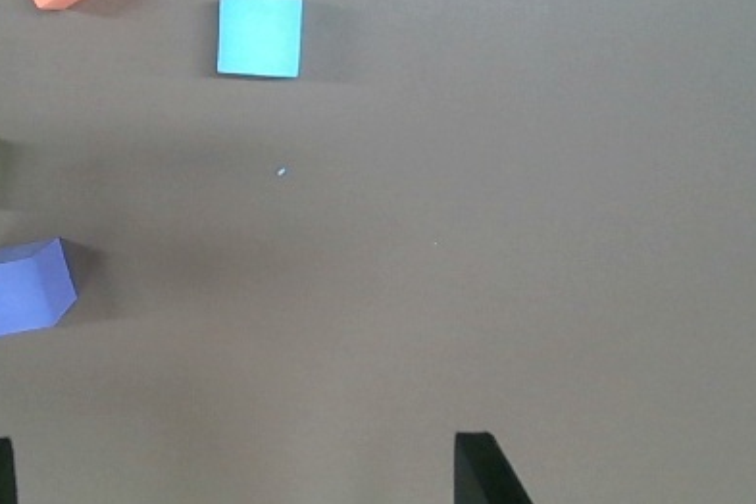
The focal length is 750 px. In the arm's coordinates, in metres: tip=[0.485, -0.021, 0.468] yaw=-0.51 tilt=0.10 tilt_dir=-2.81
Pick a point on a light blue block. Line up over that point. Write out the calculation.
Light blue block: pixel (262, 24)
Spot straight below the gripper: (302, 142)
Error right in the picture ≈ -0.027 m
Error up in the picture ≈ 0.097 m
Picture right, in the arm's axes = (cos(yaw), sin(yaw)) = (cos(-0.51), sin(-0.51)) = (0.873, -0.488)
Picture up, in the arm's axes = (-sin(yaw), cos(yaw)) = (0.488, 0.873)
Move = error right · picture right + error up · picture up = -0.027 · (0.873, -0.488) + 0.097 · (0.488, 0.873) = (0.024, 0.098) m
New position = tip + move = (0.485, -0.021) + (0.024, 0.098) = (0.509, 0.077) m
Distance to move = √(0.024² + 0.098²) = 0.101 m
Lined up to begin with (within 0.02 m)? 0.101 ≥ 0.02, so no
